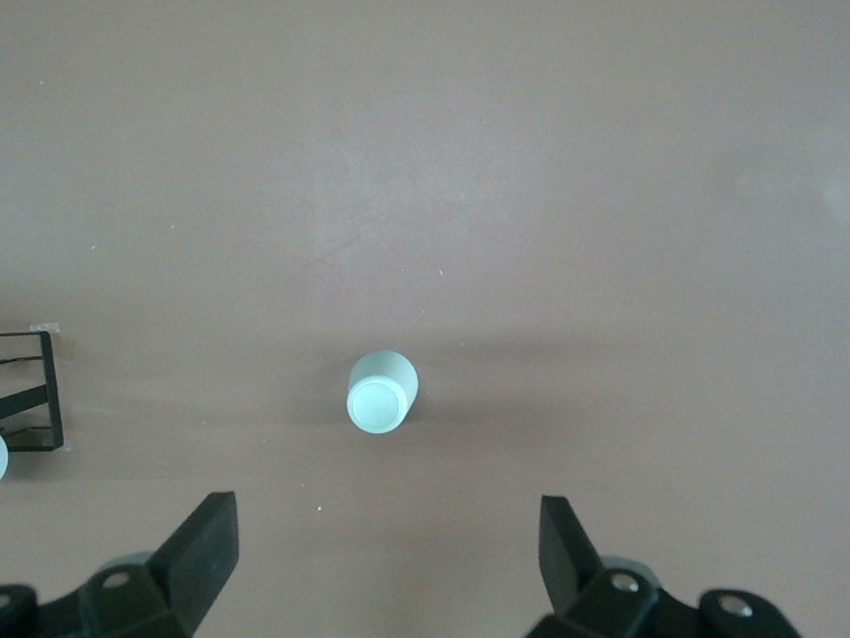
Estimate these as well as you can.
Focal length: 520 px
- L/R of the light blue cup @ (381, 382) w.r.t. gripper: left
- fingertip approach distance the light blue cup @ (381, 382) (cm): 30.9
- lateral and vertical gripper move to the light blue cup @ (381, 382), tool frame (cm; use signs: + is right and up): -2.9, -3.2
